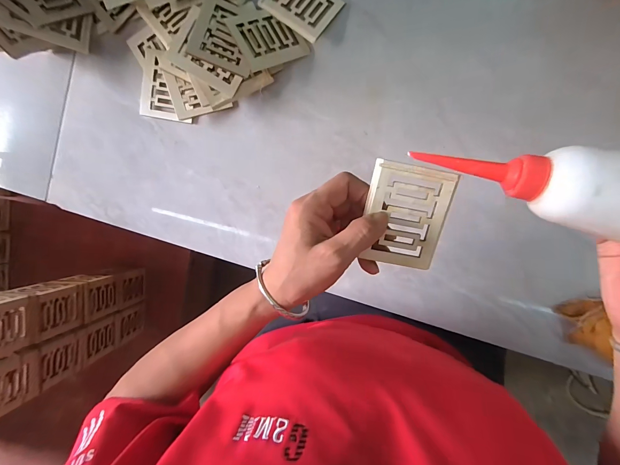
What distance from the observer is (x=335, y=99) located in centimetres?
37.1

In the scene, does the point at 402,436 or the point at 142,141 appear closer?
the point at 402,436

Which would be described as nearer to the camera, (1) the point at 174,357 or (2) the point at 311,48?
(1) the point at 174,357

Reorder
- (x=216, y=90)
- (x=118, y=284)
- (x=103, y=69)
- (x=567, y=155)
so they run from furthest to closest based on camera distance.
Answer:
(x=118, y=284)
(x=103, y=69)
(x=216, y=90)
(x=567, y=155)

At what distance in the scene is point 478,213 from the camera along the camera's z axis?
36.1cm

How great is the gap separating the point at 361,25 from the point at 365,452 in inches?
16.62

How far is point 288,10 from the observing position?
350 millimetres

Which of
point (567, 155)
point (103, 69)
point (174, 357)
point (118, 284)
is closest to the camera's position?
point (567, 155)

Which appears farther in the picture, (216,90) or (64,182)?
(64,182)

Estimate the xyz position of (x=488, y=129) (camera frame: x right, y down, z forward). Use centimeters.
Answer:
(21.1, -12.2, 35.5)

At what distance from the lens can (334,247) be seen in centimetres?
21.3

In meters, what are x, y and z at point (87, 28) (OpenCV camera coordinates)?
(-0.276, -0.253, 0.374)

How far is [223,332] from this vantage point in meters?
0.246

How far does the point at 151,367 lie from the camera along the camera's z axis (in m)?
0.271

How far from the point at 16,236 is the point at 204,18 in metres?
0.691

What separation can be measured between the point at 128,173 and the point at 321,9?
0.315 metres

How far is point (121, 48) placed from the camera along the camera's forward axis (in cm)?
38.0

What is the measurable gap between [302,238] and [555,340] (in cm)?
35.6

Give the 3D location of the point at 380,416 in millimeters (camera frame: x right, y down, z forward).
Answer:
(48, 127, 207)

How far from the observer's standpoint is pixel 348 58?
1.195 feet

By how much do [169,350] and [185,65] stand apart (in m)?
0.299

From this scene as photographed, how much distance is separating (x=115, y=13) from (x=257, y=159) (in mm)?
253

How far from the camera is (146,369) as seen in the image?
273mm
